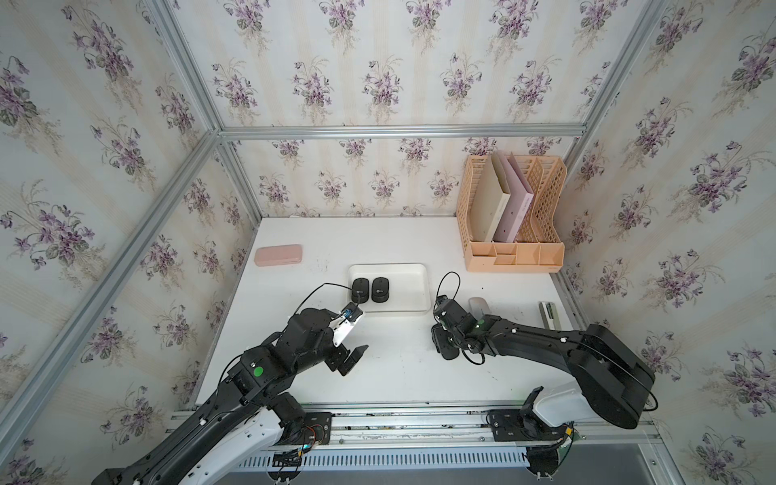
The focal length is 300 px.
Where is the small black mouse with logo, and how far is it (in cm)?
(361, 289), 97.9 cm
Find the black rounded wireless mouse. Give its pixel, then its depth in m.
(380, 289), 0.970 m
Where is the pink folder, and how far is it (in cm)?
(521, 194), 89.4 cm
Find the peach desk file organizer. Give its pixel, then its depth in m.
(538, 246), 1.024 m
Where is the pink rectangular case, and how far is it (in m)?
(283, 254), 1.079 m
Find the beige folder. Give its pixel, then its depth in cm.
(490, 192), 102.5 cm
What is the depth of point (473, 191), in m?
1.169
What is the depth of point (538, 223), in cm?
118.2
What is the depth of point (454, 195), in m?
1.189
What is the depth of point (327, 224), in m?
1.219
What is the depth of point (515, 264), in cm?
102.5
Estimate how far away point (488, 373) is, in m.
0.840
